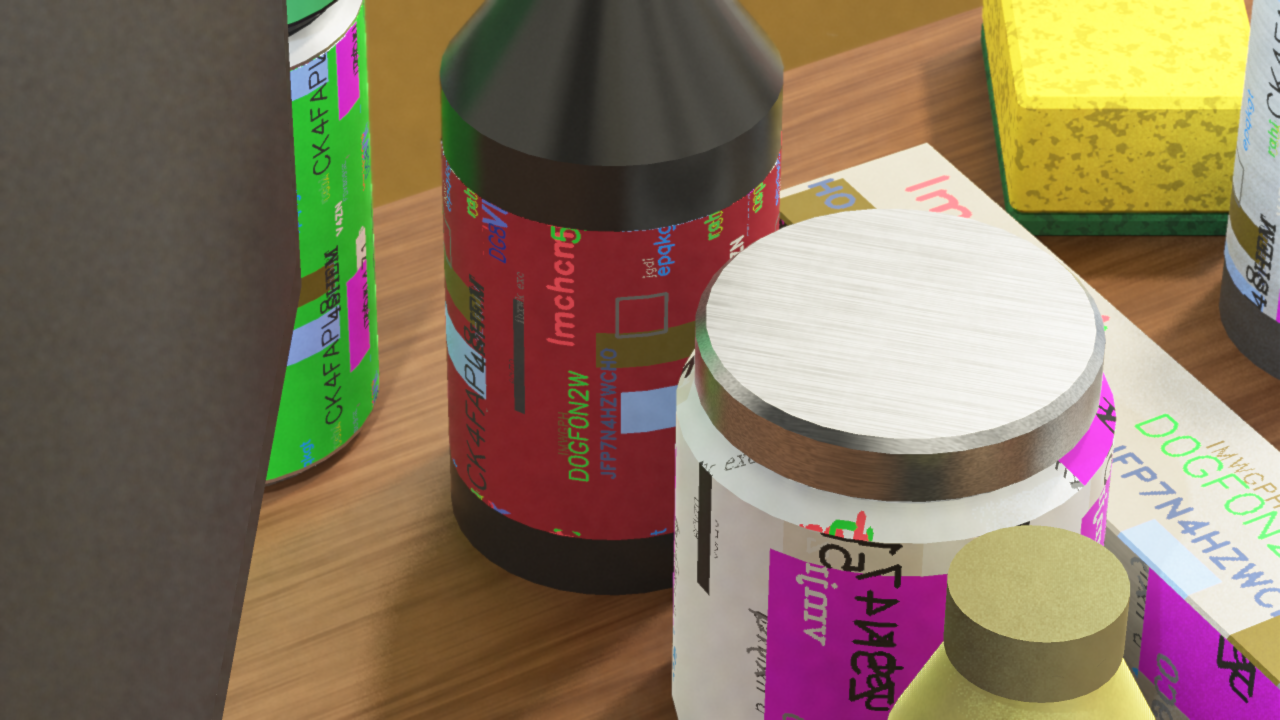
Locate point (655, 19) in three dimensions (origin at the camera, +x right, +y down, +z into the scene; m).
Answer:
(0.003, -0.066, 0.776)

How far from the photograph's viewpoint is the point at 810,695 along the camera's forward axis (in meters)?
0.760

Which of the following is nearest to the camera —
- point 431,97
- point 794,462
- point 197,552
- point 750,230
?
point 197,552

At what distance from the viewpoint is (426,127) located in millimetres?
2678

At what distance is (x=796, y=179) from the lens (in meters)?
0.965

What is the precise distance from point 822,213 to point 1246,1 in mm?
194

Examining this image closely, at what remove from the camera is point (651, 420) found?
0.814 m

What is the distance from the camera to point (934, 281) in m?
0.764

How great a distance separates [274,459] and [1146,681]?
0.192 metres

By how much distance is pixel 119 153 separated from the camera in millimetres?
512

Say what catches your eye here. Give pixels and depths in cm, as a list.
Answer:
- jar (869,451): 72.6 cm

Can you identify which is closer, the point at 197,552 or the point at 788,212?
the point at 197,552

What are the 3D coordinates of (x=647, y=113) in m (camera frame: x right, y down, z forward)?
(0.001, -0.048, 0.776)

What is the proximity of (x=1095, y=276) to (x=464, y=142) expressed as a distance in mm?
201

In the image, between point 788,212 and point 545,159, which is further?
point 788,212

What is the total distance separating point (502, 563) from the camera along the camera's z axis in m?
0.846

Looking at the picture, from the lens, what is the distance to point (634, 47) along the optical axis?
775mm

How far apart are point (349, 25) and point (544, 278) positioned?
70 millimetres
